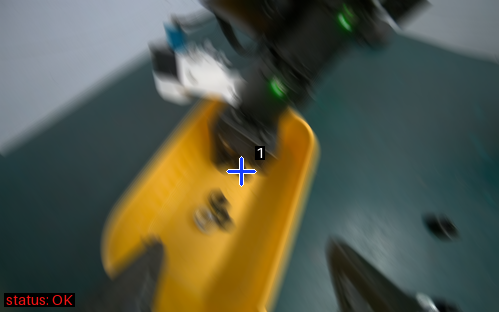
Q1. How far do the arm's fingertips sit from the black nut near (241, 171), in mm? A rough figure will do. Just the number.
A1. 156

